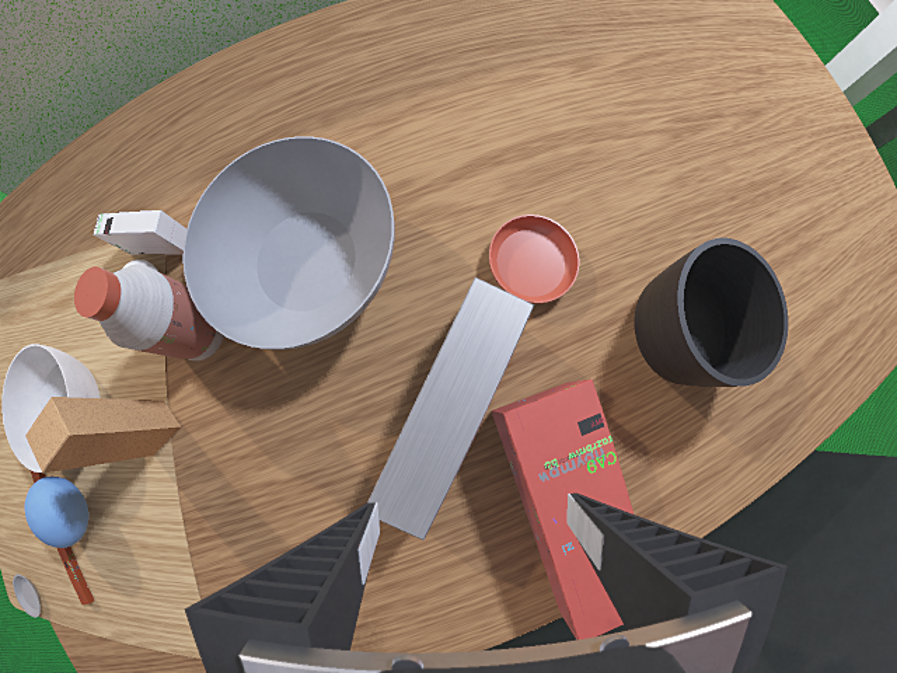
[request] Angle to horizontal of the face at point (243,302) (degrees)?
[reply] 45°
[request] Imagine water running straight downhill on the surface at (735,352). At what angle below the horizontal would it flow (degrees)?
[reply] 86°
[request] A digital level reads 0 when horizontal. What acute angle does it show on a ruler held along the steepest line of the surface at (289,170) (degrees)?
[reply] 60°
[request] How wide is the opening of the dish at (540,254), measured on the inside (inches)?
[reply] 2.7 inches
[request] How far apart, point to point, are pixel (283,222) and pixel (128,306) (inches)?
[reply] 6.1 inches
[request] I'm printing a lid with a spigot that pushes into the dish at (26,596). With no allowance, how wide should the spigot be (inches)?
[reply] 1.9 inches
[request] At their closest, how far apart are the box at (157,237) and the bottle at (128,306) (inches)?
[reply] 1.5 inches
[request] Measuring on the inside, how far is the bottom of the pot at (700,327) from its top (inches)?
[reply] 3.0 inches
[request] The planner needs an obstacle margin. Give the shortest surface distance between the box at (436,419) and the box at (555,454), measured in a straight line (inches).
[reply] 0.4 inches
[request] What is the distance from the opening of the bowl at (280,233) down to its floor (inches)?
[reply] 2.3 inches
